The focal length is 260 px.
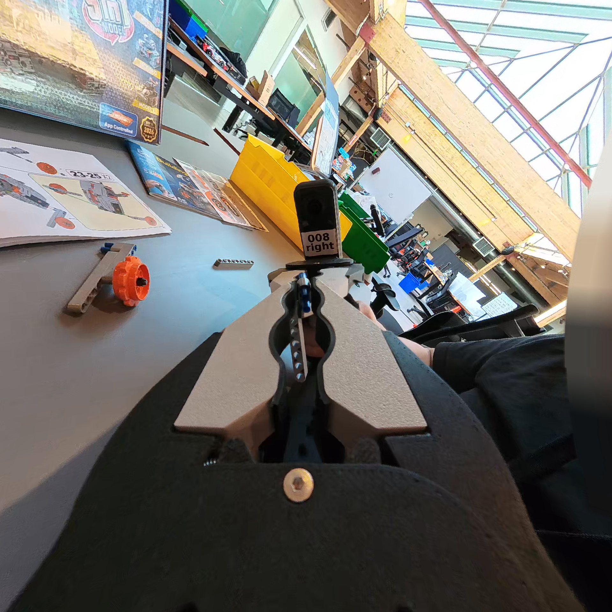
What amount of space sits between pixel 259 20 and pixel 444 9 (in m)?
3.624

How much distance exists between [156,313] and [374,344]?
0.206 meters

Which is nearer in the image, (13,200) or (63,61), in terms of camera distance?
(13,200)

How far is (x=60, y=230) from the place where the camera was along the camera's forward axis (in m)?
0.202

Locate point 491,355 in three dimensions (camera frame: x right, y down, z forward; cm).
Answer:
(24.6, 6.6, 34.0)

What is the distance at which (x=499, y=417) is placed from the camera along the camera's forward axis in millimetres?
261

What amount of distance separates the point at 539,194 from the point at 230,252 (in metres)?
6.760

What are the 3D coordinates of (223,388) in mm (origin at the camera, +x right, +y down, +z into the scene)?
(-24, 24, 74)

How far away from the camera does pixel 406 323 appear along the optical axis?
12.959 feet

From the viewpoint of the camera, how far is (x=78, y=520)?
4.9 cm

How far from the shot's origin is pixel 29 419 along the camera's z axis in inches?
5.20

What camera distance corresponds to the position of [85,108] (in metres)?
0.287

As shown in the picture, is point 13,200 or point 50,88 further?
point 50,88

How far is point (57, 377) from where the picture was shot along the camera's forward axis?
0.494 feet

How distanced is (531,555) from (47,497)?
182mm

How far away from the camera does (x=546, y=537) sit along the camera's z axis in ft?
0.580

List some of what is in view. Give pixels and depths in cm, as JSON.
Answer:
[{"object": "grey bar", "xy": [96, 278], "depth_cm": 19.7}, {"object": "orange wheel", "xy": [130, 280], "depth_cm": 19.3}, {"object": "open instruction booklet", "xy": [76, 202], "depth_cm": 24.1}, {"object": "loose grey strip", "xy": [233, 263], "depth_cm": 35.1}, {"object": "grey table", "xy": [185, 298], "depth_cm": 26.0}, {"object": "printed box", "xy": [83, 62], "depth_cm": 26.8}]

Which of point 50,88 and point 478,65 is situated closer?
point 50,88
